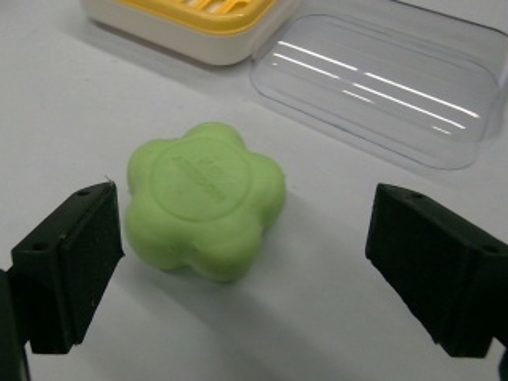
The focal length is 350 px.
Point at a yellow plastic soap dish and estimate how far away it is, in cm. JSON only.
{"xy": [213, 29], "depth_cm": 18.5}
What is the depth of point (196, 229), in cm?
11.9
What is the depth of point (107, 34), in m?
0.235
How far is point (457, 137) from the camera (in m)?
0.181
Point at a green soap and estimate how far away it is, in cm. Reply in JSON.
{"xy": [208, 191], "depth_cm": 12.5}
